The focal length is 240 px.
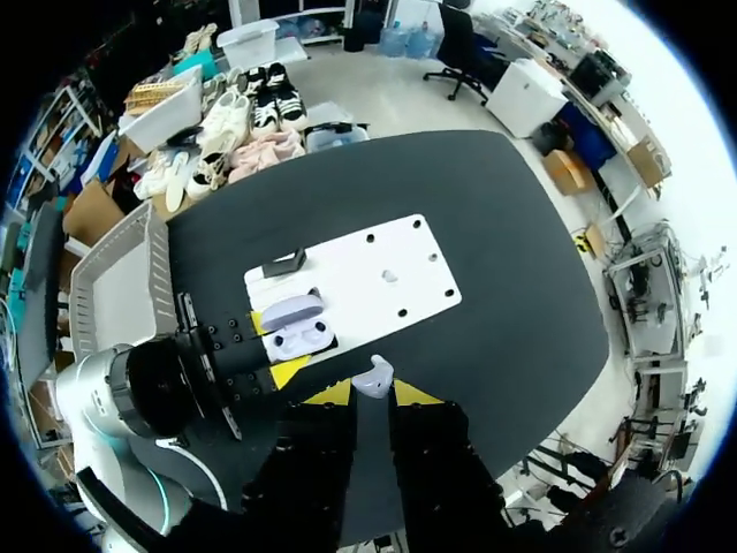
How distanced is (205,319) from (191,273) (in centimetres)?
8.7

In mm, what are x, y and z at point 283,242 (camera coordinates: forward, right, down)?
(357, -140, -73)

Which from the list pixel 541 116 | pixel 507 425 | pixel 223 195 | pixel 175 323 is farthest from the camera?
pixel 541 116

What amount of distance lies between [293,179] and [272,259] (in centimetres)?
15.5

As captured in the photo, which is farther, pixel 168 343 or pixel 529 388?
pixel 529 388

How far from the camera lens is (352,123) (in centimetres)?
106.8

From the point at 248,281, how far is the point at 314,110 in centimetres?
162.6

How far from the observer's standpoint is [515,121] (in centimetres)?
145.1

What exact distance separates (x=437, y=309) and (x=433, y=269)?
62 mm

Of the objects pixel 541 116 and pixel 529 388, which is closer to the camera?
pixel 529 388

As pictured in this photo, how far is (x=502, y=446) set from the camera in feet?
1.057

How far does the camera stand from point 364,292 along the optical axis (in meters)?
0.345

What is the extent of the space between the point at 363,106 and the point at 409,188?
158.7 centimetres

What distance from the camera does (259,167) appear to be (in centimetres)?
56.9

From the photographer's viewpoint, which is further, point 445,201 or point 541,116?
point 541,116

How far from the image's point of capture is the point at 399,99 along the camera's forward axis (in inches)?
59.58

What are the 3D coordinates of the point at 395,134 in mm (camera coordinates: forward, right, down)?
(1404, 148, -1052)

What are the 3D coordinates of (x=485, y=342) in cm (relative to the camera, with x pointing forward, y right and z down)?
(35.8, 18.1, 8.7)

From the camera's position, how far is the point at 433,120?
1488 millimetres

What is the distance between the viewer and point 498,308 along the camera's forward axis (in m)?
0.373

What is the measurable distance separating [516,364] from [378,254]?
0.997ft

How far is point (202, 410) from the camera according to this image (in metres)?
0.145

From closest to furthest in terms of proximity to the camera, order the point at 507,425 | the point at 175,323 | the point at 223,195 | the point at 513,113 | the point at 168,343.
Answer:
the point at 168,343
the point at 175,323
the point at 507,425
the point at 223,195
the point at 513,113
